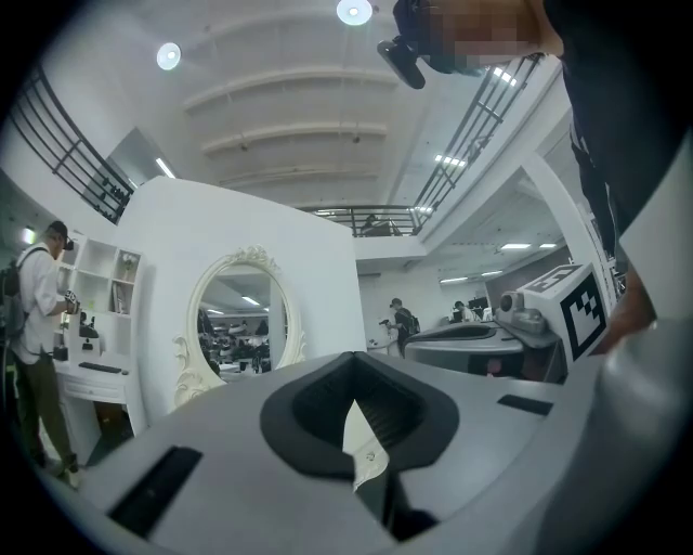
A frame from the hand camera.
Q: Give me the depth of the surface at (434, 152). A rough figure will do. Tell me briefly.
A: The depth of the surface at (434, 152) is 259 cm.
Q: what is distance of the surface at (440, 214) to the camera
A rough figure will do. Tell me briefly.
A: Relative to the camera, the surface at (440, 214) sits at a depth of 258 cm.
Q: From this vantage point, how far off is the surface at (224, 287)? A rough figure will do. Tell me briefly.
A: The surface at (224, 287) appears at a camera distance of 70 cm.
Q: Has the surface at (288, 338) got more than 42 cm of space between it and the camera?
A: yep
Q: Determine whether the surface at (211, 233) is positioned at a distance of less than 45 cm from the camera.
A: nope
